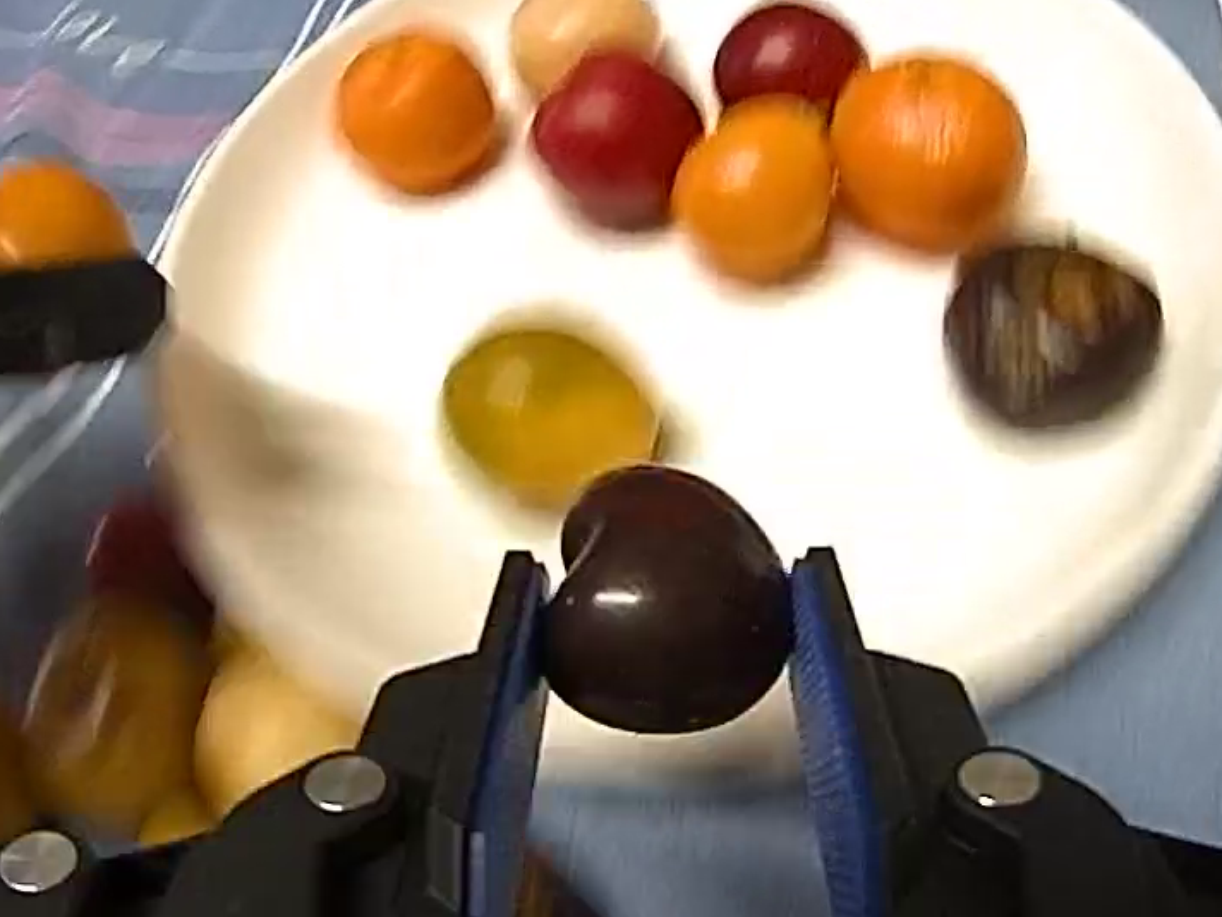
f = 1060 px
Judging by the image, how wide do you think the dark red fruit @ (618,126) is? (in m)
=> 0.036m.
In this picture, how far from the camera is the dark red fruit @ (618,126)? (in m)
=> 0.240m.
